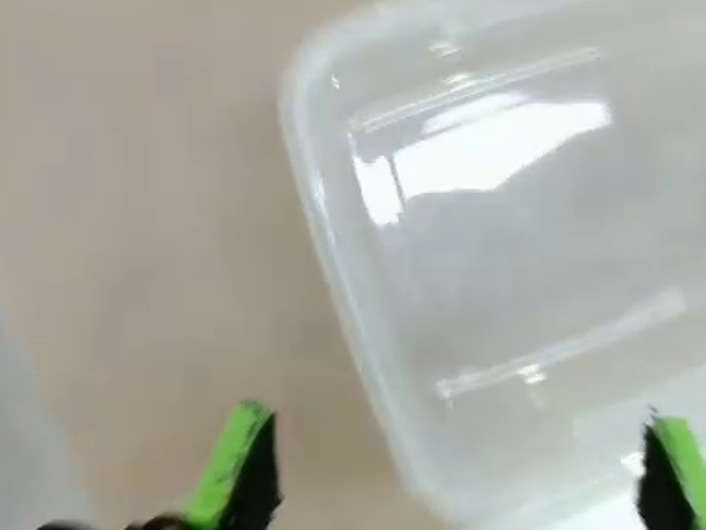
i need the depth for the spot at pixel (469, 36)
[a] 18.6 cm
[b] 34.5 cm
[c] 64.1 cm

[b] 34.5 cm

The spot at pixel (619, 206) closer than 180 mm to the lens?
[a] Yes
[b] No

[b] No

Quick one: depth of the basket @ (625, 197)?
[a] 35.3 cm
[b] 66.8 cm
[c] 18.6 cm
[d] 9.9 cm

[a] 35.3 cm

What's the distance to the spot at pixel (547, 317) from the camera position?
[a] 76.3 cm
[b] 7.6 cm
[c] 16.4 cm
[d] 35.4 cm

[d] 35.4 cm

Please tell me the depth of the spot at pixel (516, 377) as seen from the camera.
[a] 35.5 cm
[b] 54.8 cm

[a] 35.5 cm

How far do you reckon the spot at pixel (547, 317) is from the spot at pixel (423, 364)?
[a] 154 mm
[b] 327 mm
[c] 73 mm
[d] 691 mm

[c] 73 mm

